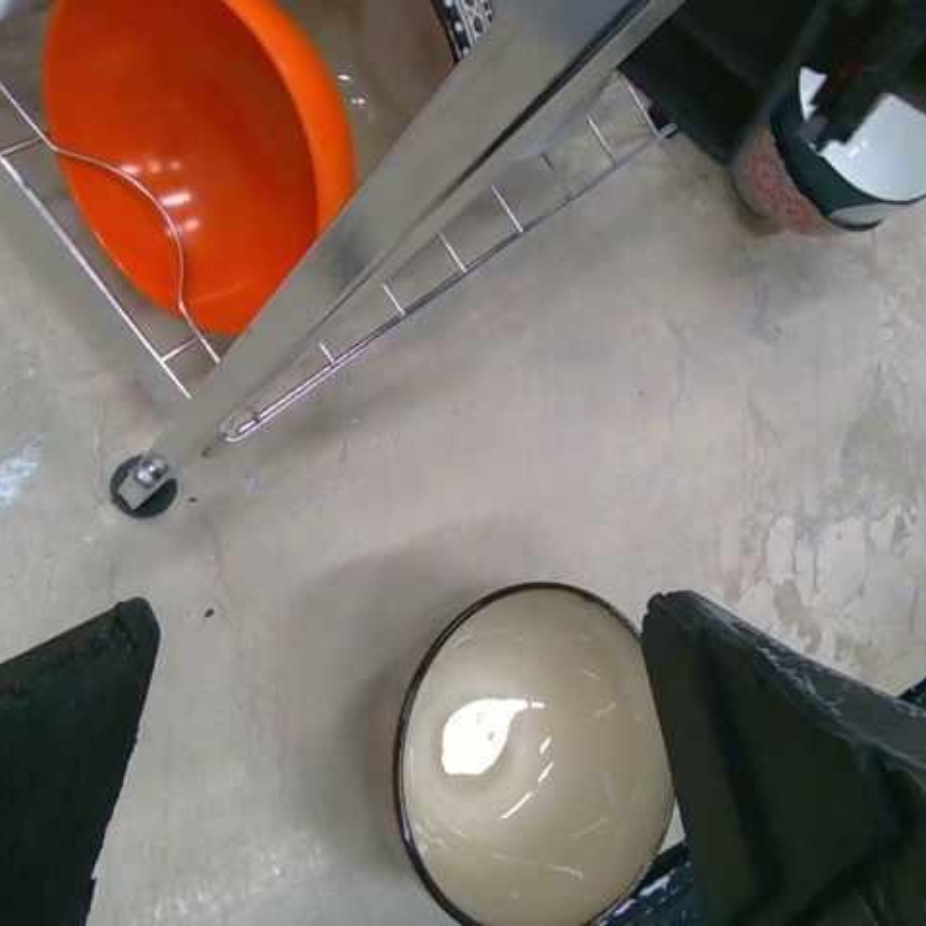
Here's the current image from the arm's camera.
The distance from the gripper fingertips to the orange bowl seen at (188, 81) is what in cm? No need to be exact. Just the number.
=> 20
